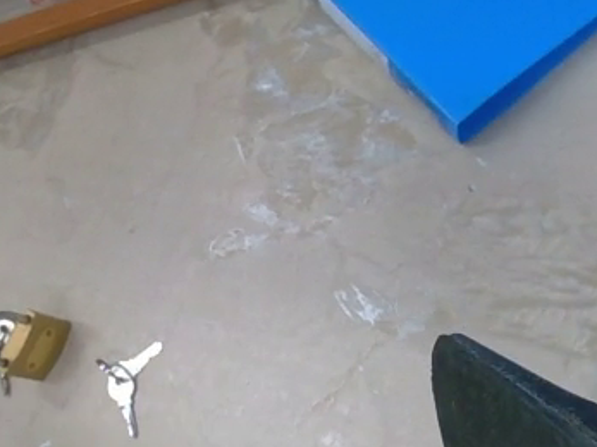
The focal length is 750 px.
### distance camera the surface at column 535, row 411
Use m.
0.105 m

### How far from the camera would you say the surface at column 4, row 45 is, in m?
0.463 m

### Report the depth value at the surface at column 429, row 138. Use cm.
36.0 cm

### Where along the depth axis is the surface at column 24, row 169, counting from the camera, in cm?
45.6 cm

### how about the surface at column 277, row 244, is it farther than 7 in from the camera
yes

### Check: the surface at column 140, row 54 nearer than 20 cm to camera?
no

